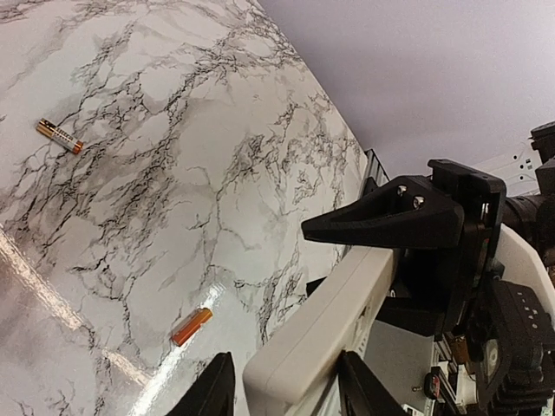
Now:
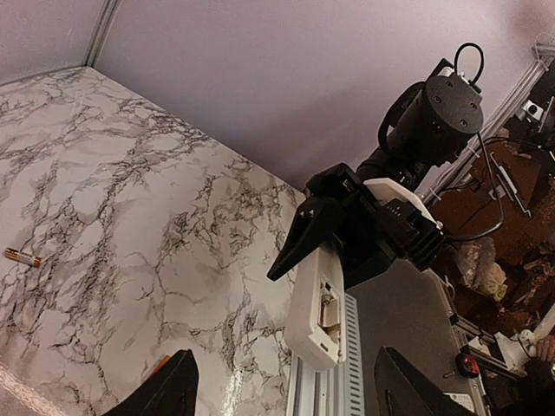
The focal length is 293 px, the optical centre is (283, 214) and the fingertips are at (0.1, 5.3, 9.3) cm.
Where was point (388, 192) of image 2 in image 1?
[526, 271]
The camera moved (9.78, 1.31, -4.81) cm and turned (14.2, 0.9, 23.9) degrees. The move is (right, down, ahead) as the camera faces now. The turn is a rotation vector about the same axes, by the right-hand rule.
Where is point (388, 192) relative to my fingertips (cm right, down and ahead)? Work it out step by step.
Same point in image 1: (526, 271)
Lens distortion: too large to triangulate
Depth by eye ≈ 20.0 cm
Right of the camera ≈ 7.6 cm
Down from the camera ≈ -1.5 cm
Offset = (right, down, depth) - fingertips = (7.6, -1.5, 20.0) - (0.1, 5.3, 9.3) = (7.5, -6.8, 10.7) cm
Between the fingers? no
